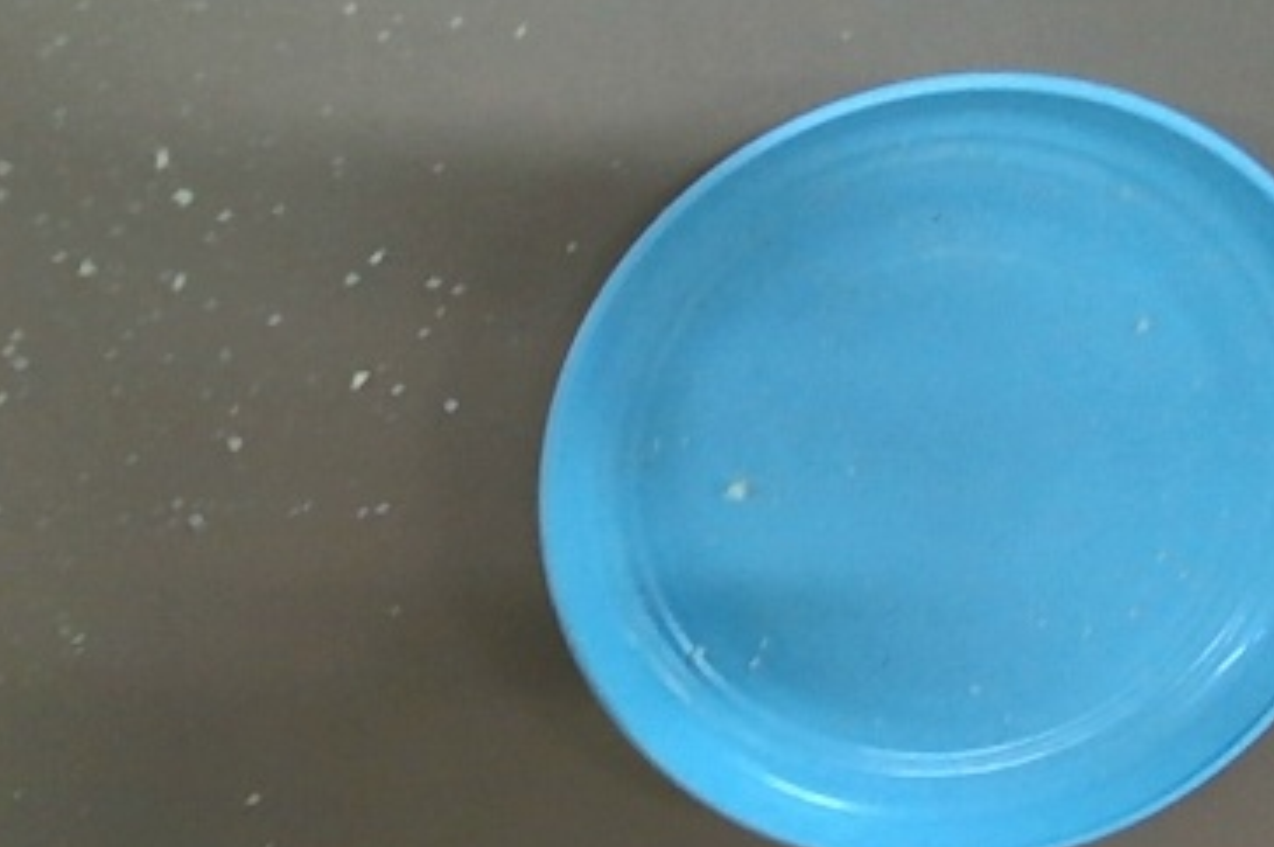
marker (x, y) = no marker in this image
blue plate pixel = (967,467)
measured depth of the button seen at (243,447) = not in this picture
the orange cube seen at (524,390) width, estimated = no orange cube in view
